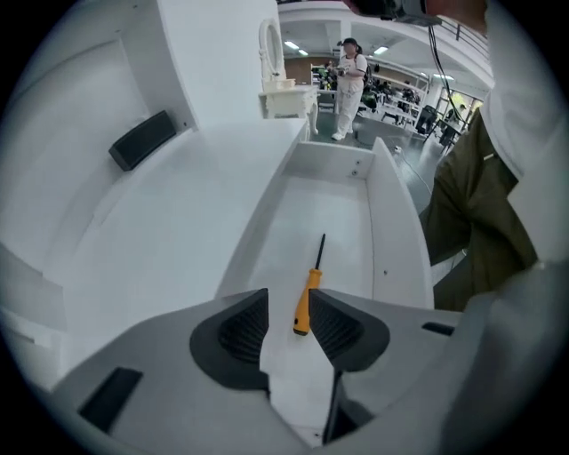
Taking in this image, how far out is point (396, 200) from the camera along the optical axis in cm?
16.9

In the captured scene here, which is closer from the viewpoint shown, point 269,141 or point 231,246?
point 231,246

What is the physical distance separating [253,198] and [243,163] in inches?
3.17

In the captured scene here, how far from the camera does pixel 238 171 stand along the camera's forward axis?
167mm

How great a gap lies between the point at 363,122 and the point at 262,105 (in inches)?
113.94

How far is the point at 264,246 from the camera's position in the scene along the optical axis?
244 millimetres

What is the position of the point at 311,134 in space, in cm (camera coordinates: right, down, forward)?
(41.6, -152.2, 198.7)

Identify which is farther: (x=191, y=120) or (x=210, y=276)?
(x=191, y=120)

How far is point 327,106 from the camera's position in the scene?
2.85 m

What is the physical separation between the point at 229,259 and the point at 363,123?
388.4 centimetres

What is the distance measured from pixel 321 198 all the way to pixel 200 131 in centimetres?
42.1

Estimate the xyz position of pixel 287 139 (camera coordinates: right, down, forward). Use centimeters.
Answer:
(0.1, -15.1, 21.1)

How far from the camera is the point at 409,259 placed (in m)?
0.12

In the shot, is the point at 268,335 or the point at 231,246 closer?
the point at 231,246

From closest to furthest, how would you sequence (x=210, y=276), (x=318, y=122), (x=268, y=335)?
1. (x=210, y=276)
2. (x=268, y=335)
3. (x=318, y=122)

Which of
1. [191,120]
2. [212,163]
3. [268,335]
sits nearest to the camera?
[268,335]

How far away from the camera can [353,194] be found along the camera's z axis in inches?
11.96

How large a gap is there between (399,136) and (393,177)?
11.831 feet

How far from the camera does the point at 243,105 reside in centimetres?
76.7

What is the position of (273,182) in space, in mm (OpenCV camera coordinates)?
(-16, -51, 156)

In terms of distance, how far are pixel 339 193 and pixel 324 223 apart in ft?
0.33

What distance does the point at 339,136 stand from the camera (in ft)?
6.41

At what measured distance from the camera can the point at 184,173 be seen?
0.18m
